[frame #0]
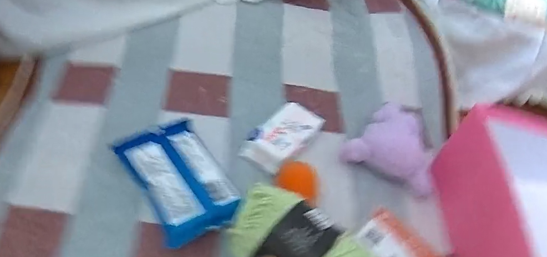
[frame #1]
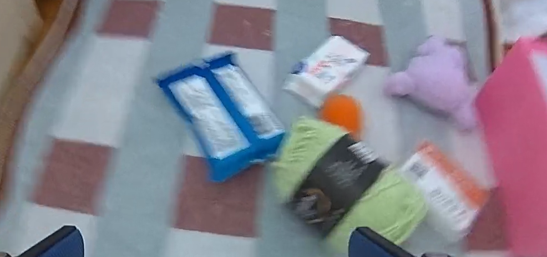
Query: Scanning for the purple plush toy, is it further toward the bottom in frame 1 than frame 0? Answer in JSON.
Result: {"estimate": "no"}
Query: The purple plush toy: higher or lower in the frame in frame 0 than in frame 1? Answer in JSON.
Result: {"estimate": "lower"}
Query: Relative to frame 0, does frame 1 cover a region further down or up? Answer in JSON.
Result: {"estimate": "down"}
